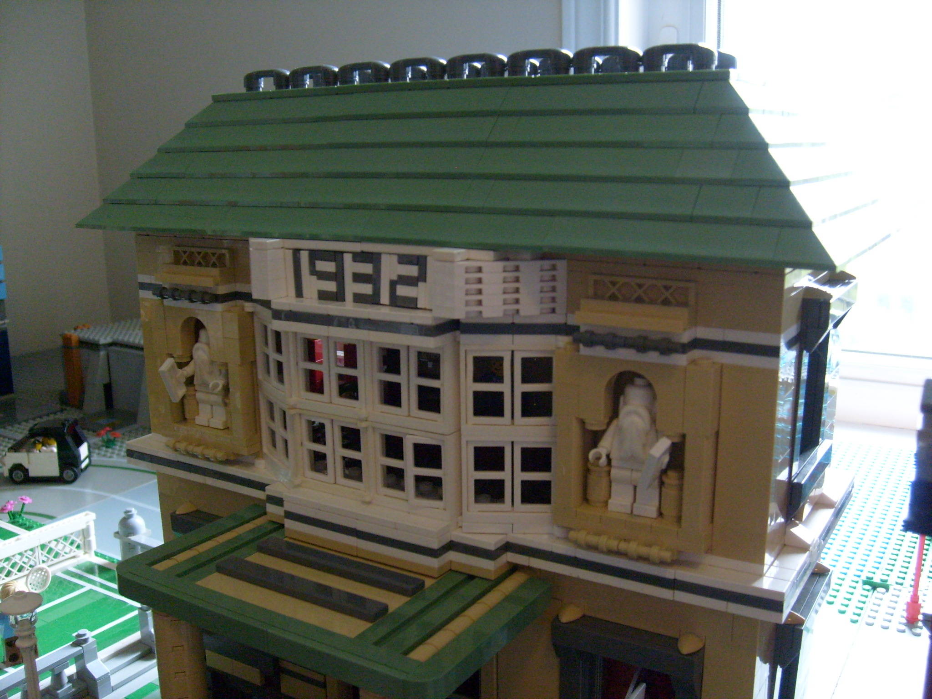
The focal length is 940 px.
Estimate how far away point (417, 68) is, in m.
0.333
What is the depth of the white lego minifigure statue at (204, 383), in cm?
38.2
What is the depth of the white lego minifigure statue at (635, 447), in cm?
28.8
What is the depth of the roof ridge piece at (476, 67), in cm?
32.5
